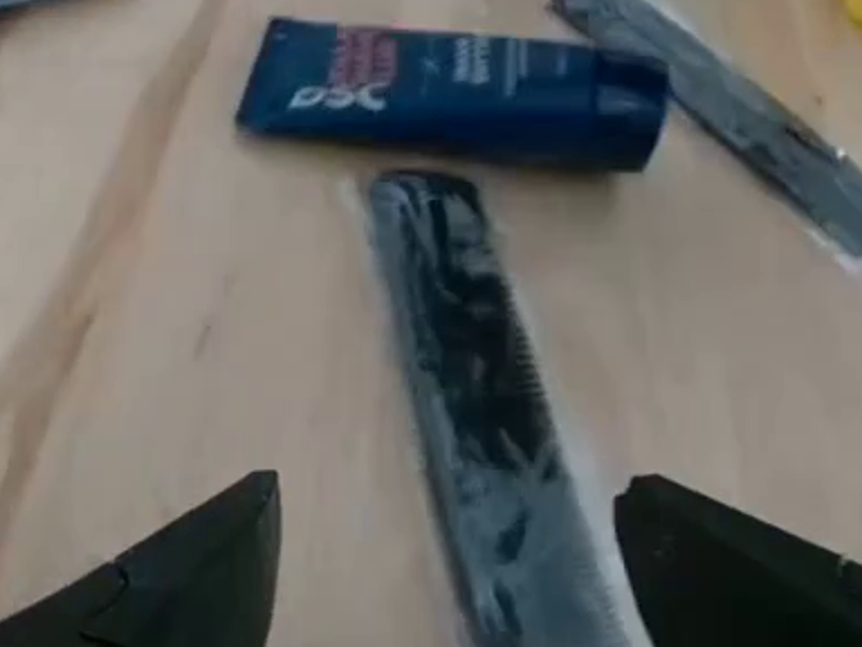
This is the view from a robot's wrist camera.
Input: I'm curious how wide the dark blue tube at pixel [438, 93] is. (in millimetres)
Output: 30
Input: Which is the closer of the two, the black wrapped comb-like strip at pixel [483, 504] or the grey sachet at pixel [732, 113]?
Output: black wrapped comb-like strip
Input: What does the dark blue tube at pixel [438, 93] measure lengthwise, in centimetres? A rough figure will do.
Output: 10
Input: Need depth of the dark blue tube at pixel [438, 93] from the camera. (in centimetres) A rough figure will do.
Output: 17
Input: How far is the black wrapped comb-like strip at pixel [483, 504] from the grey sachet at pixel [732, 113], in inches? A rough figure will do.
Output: 6
